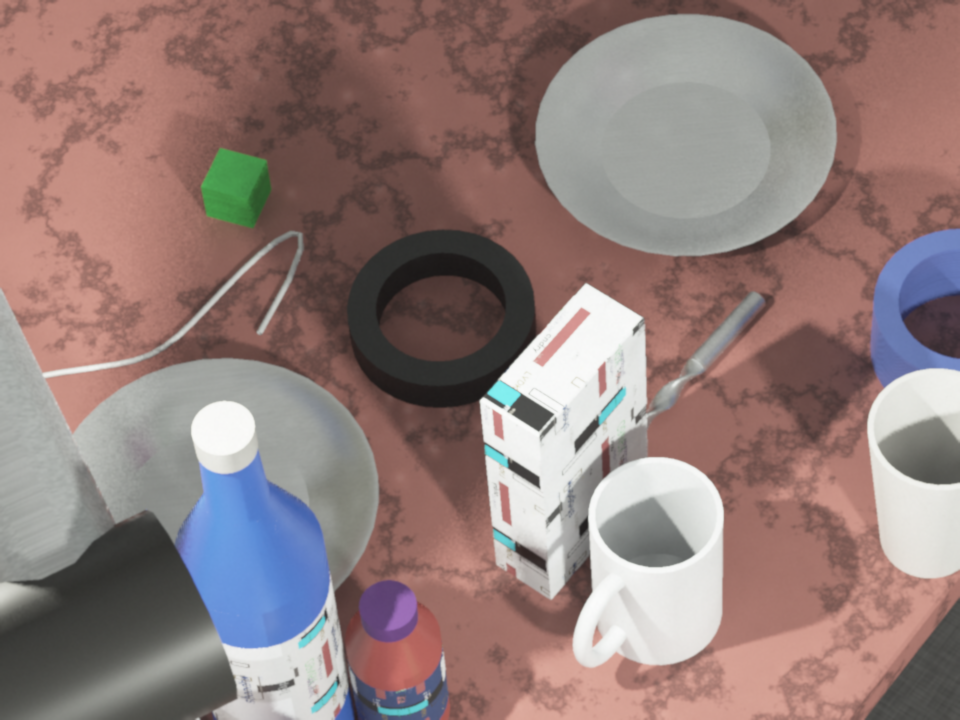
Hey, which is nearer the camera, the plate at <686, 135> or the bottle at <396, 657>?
the bottle
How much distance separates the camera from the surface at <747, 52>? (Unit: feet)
7.1 ft
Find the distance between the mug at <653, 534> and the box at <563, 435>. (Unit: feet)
0.4 ft
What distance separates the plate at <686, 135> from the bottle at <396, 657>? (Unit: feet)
1.5 ft
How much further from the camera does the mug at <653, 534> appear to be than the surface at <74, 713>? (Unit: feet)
2.5 ft
